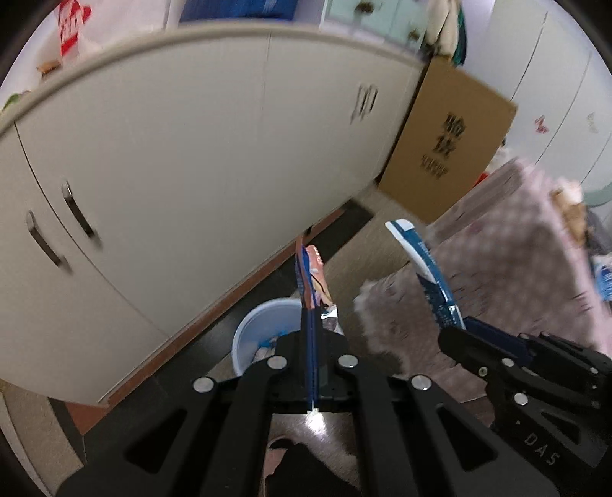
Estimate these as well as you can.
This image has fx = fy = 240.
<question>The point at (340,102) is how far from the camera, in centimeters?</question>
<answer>51.4 cm</answer>
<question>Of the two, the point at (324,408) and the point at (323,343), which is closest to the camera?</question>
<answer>The point at (324,408)</answer>
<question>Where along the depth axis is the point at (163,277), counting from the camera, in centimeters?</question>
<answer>43.1 cm</answer>
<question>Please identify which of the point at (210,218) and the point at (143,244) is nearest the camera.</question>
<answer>The point at (143,244)</answer>
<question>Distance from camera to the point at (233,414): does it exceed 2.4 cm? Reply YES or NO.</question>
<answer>YES</answer>
